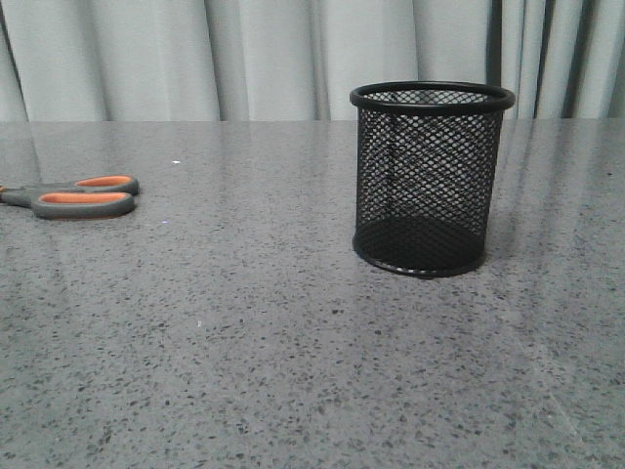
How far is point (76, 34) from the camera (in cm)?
62.9
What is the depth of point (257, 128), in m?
0.675
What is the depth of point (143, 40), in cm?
67.5
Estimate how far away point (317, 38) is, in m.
0.687
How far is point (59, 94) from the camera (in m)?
0.655
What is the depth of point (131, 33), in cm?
67.2
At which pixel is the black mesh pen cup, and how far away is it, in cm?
(427, 172), 24.9 cm
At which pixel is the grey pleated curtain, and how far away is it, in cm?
(61, 60), 63.7 cm
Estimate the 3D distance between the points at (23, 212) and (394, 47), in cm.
47.6
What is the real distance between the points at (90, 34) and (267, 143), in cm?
27.4
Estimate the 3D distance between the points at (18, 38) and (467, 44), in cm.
60.1
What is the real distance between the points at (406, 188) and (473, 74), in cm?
50.4
